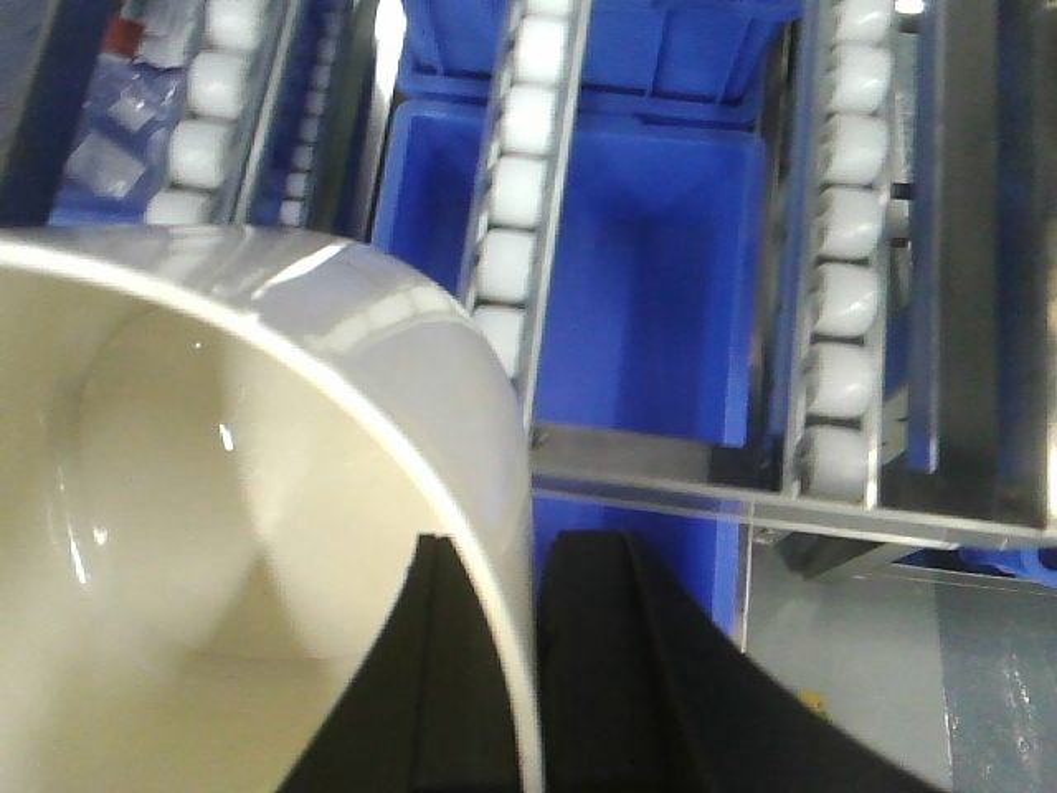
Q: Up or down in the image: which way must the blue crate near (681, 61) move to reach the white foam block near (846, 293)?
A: down
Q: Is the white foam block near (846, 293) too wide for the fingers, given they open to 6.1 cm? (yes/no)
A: no
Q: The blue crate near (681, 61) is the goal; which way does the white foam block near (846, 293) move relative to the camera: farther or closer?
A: farther
